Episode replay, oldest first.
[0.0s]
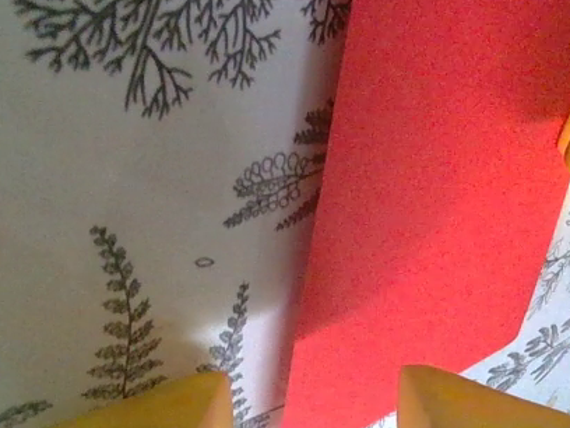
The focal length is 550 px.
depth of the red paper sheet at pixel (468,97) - 102 mm
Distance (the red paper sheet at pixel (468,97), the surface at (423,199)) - 22 mm
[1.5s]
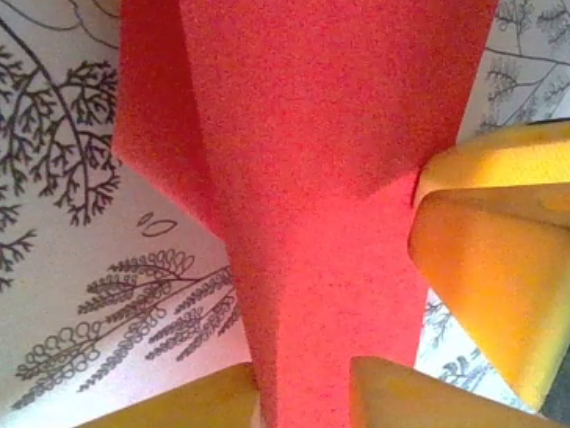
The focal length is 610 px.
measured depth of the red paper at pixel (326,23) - 101 mm
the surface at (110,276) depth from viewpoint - 95 mm
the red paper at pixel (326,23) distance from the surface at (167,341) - 62 mm
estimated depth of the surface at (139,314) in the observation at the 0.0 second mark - 80 mm
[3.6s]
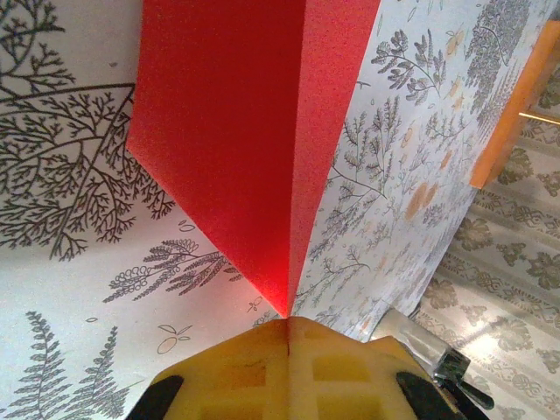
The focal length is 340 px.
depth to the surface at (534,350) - 597 mm
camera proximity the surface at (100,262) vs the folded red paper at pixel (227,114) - the folded red paper at pixel (227,114)
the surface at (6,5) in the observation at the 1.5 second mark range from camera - 68 mm
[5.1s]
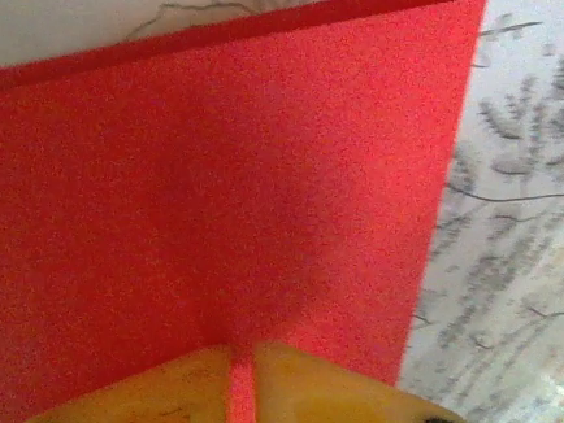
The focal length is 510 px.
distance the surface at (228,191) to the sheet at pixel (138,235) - 14 mm
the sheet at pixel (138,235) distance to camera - 66 mm
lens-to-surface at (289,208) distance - 81 mm
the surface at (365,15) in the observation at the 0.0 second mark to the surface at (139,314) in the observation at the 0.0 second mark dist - 55 mm
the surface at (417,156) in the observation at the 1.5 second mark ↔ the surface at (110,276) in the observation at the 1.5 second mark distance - 75 mm
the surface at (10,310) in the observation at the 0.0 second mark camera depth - 68 mm
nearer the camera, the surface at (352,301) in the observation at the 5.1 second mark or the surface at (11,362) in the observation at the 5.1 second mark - the surface at (11,362) in the observation at the 5.1 second mark
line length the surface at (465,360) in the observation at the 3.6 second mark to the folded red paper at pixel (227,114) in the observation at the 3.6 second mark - 469 mm
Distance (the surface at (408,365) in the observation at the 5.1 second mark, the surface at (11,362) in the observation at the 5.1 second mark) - 122 mm
